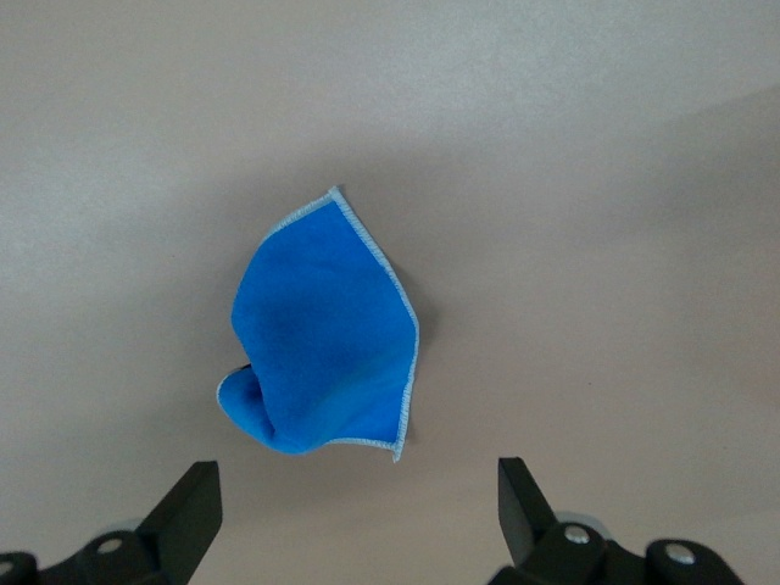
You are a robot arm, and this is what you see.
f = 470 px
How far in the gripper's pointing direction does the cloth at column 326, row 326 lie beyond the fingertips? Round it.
Around 15 centimetres
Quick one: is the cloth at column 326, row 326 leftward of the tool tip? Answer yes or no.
Yes
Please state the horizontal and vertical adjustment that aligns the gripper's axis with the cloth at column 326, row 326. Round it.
Left by 3 centimetres, then up by 2 centimetres
